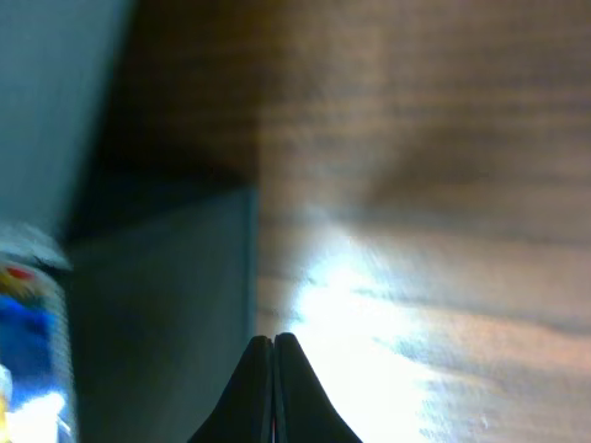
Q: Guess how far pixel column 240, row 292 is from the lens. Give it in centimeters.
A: 13.5 cm.
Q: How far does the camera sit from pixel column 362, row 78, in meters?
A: 0.116 m.
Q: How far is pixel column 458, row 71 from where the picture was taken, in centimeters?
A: 10.9 cm.
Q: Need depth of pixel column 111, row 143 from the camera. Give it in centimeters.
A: 14.4 cm.
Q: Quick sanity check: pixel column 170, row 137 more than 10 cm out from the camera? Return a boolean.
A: True
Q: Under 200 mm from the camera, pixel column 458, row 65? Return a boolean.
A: True
